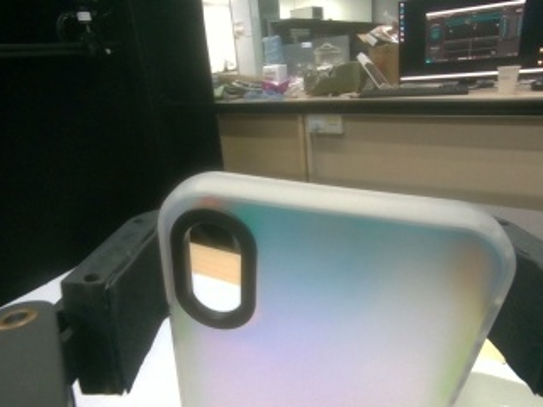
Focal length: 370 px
Q: Tell me how far into the scene the frosted phone case seen at (336,297) sits, measured from the camera. Roughly is fine.
A: 8 cm
Q: Tell me how far into the scene the surface at (326,43) sits, measured from the camera. Roughly is fine.
A: 194 cm
Q: Tell me how far into the scene the surface at (423,333) sits, measured from the camera. Roughly is fine.
A: 8 cm
Q: Tell me how far into the scene the surface at (501,55) sits, measured from the camera. Roughly is fine.
A: 149 cm
Q: Tell me how far into the scene the surface at (235,19) sits, measured from the camera. Roughly is fine.
A: 242 cm
Q: Tell me how far into the scene the surface at (182,340) sits, measured from the camera. Roughly is fine.
A: 9 cm
Q: What's the depth of the surface at (457,29) in this frame? Roughly is fine.
A: 153 cm
